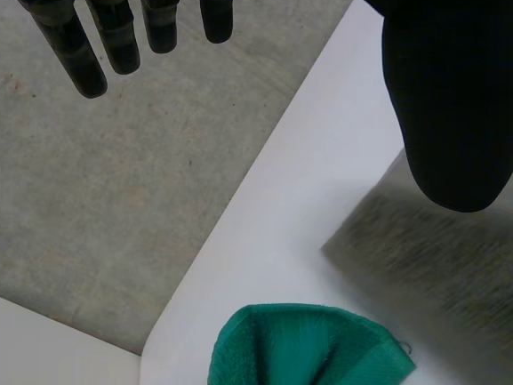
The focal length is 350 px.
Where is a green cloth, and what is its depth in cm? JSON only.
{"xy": [308, 349], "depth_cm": 21.6}
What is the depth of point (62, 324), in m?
0.602
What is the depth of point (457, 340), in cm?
17.5
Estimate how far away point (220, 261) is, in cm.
53.1
